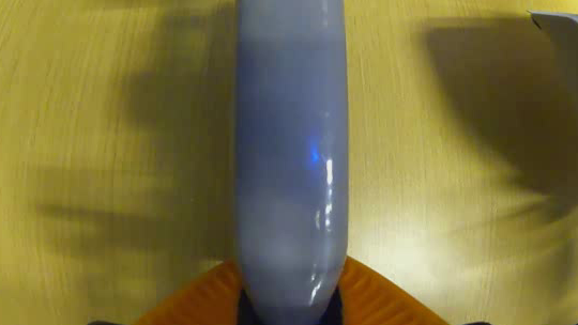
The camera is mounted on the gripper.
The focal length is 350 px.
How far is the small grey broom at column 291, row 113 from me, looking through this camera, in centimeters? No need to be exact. 11
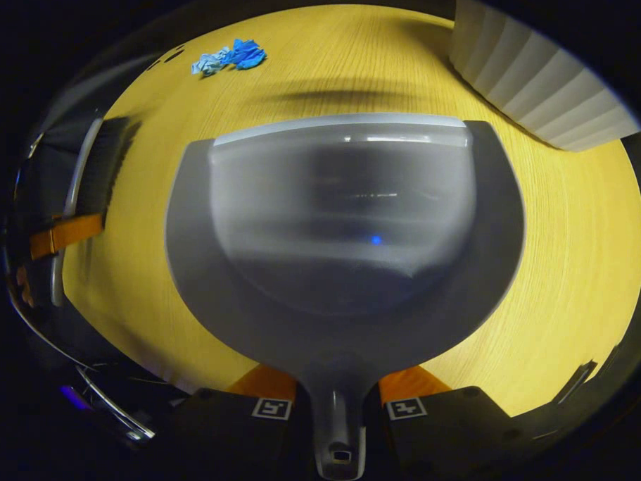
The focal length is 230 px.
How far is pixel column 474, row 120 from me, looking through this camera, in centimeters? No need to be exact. 12
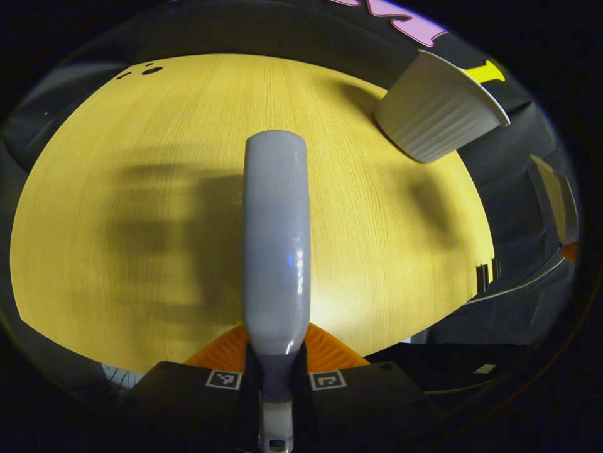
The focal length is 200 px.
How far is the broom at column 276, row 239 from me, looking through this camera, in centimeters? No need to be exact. 11
